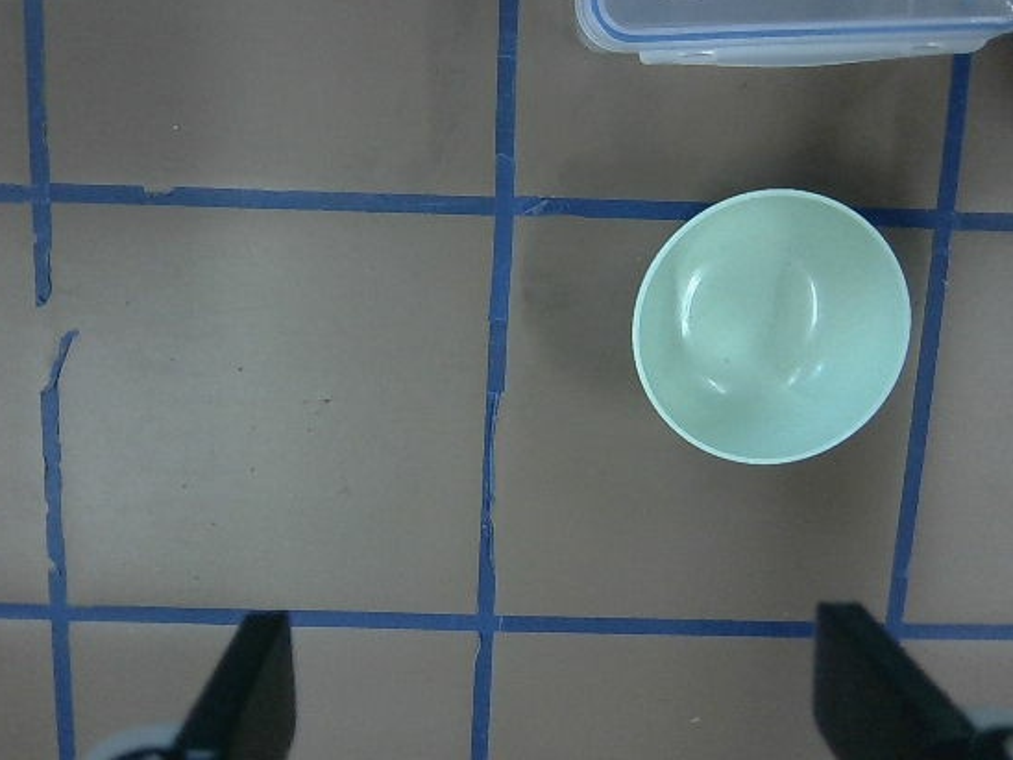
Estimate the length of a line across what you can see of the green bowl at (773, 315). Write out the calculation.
Actual span ≈ 13.4 cm
Edges: (671, 426), (871, 226)
Apparent span = √((871 − 671)² + (426 − 226)²) = 283 px
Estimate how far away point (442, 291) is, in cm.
46.6
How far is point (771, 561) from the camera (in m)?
0.493
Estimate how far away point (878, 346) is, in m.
0.429
